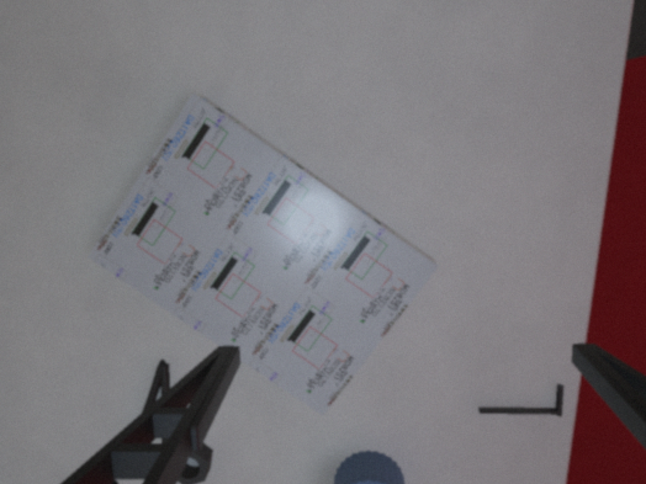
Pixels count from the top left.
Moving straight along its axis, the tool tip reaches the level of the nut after 195 mm.
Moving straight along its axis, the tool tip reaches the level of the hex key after 203 mm.
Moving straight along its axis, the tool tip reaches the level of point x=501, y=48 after 210 mm.
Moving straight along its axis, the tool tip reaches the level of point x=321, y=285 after 192 mm.
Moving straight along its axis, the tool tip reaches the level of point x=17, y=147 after 212 mm.
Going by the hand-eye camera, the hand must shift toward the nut down.
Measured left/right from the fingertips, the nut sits 120 mm left.
